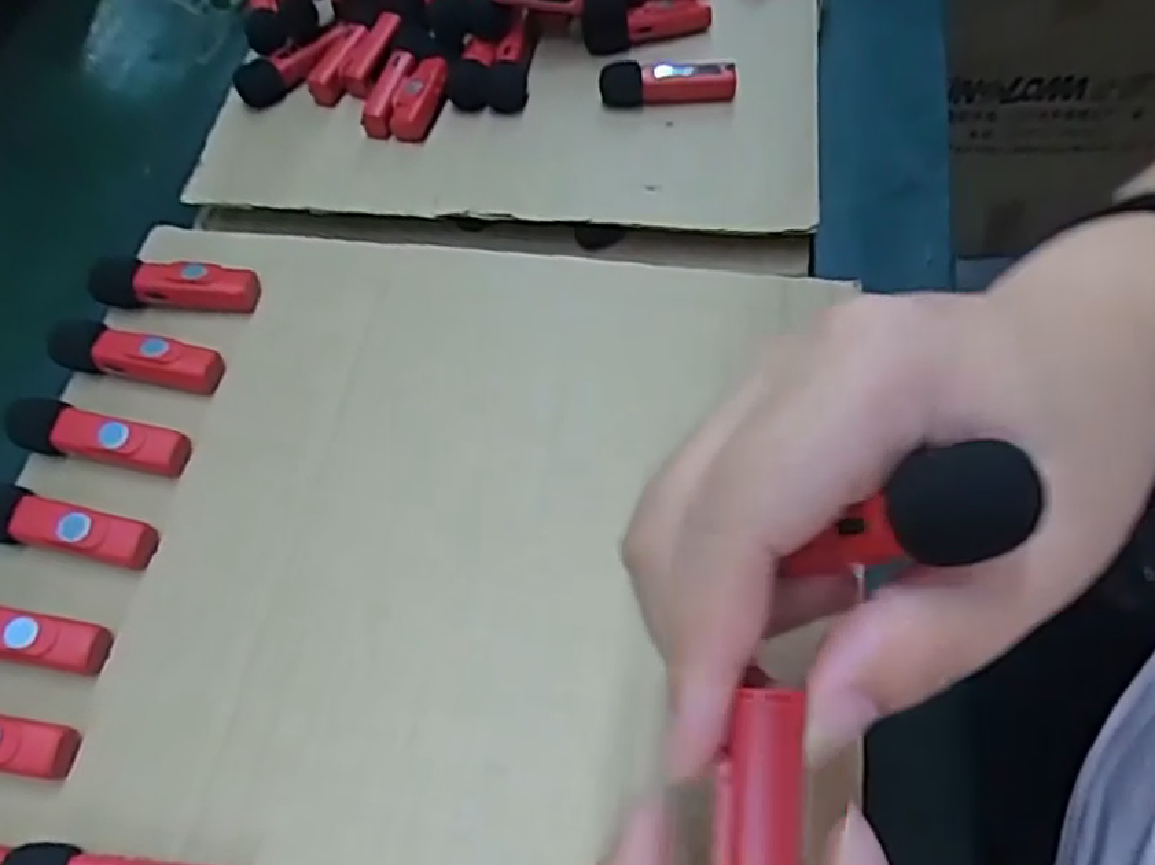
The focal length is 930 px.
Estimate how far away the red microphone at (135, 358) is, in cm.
35.2
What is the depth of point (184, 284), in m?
0.36
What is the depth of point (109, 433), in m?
0.32
